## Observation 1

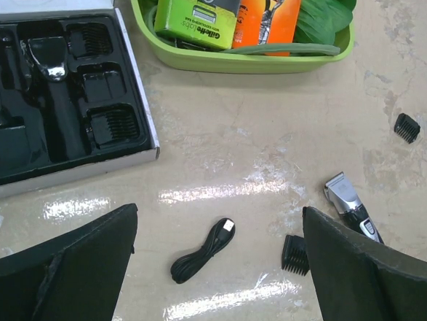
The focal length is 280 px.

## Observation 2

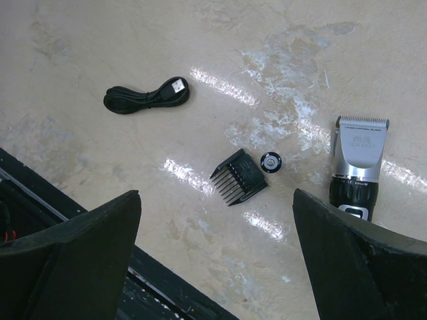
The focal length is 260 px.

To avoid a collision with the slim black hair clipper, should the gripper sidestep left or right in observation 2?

left

